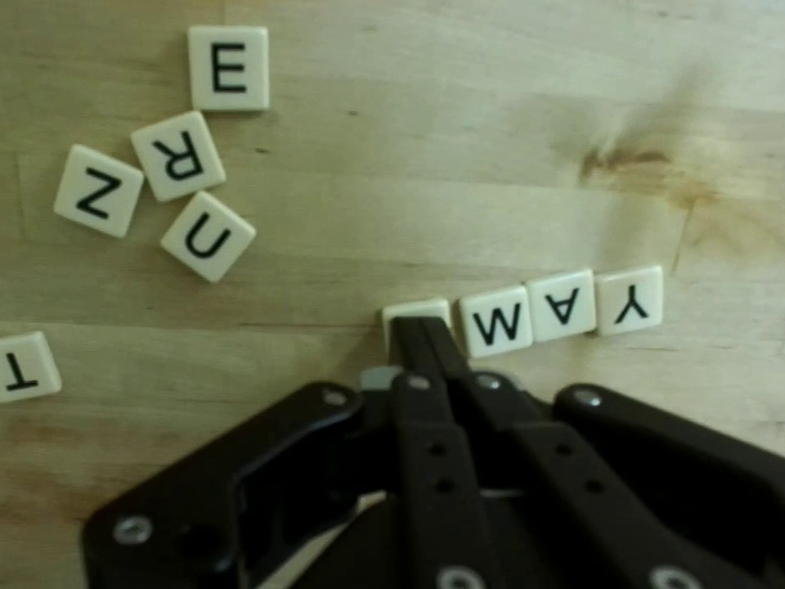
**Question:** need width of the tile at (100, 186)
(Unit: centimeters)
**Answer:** 1.9 cm or so.

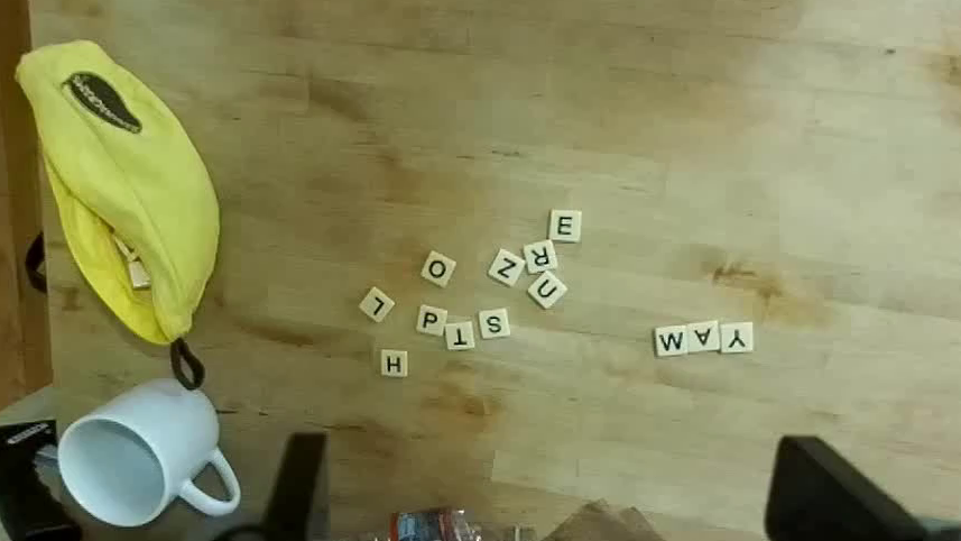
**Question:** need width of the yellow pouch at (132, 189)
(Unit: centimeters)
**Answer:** 10.2 cm or so.

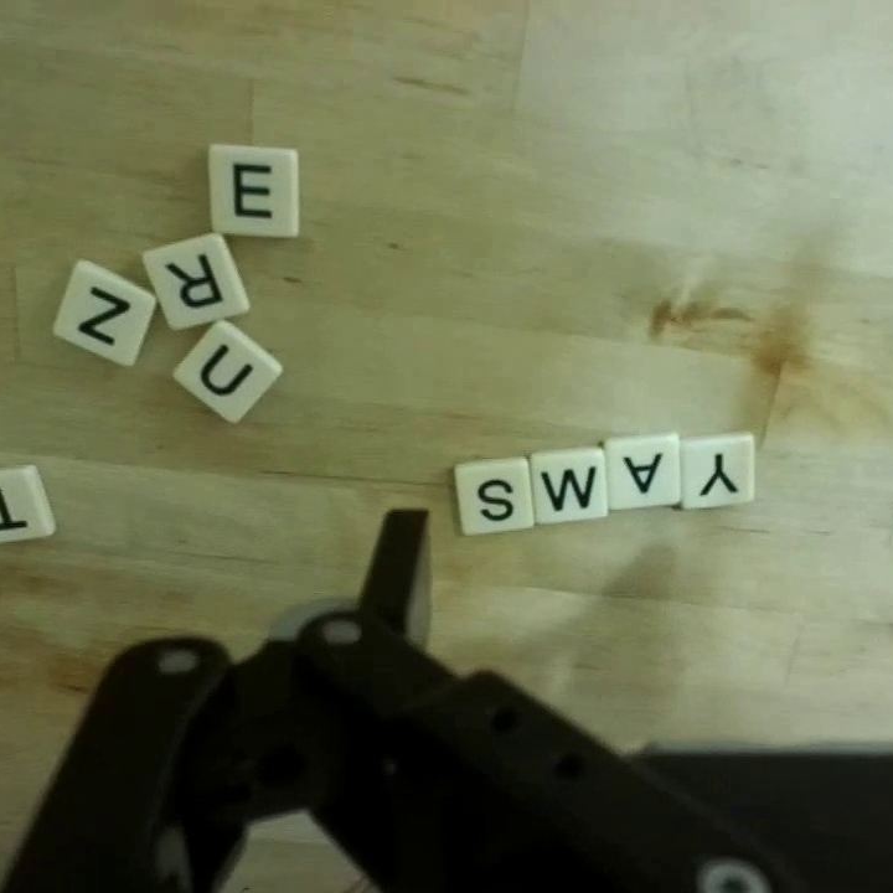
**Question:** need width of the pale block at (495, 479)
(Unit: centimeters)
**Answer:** 1.8 cm or so.

